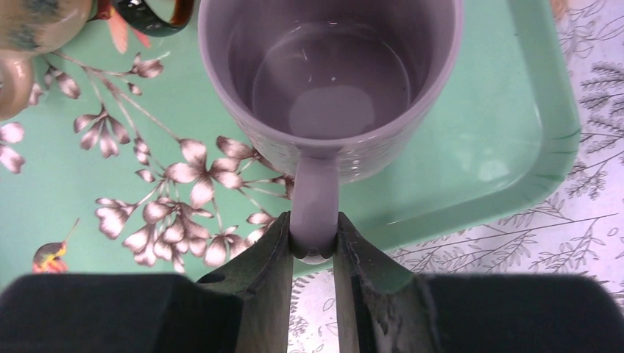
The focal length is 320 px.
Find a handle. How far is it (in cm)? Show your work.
Location: (16, 68)
Edges: (16, 59), (16, 114)
Span in pixels = 114 - 59 = 55 px
Real span ≈ 3.3 cm
Distance from the camera = focal length · real span / span in pixels = 320 · 3.3 / 55 = 19.2 cm
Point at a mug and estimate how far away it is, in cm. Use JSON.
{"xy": [328, 69], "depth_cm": 14.8}
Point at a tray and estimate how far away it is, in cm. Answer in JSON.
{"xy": [484, 162], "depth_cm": 19.7}
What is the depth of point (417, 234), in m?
0.199
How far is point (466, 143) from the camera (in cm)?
19.7
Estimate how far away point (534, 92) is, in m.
0.186
